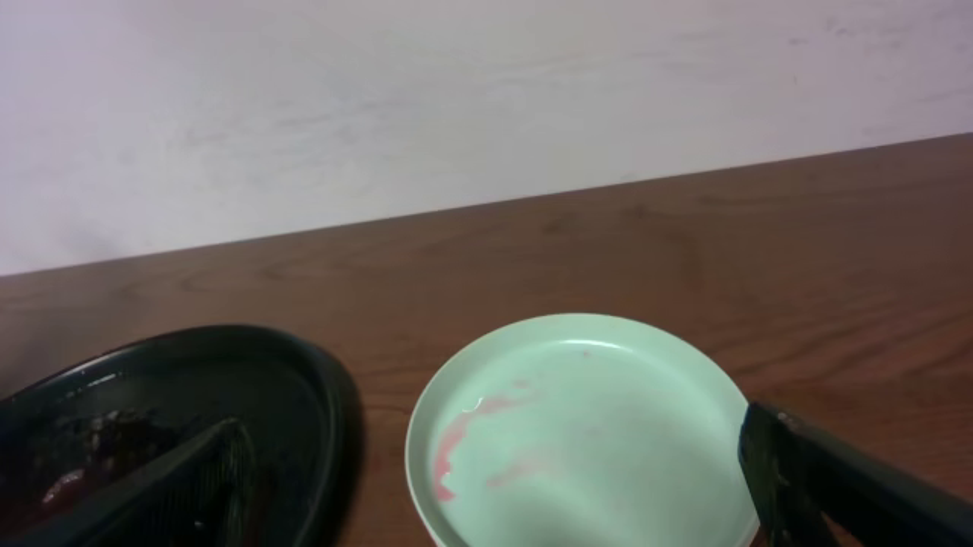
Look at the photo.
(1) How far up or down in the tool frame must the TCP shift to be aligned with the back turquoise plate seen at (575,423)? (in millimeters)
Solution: 128 mm down
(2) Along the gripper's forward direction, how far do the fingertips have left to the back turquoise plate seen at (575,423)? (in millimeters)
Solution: 153 mm
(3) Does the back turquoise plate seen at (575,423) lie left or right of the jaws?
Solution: Right
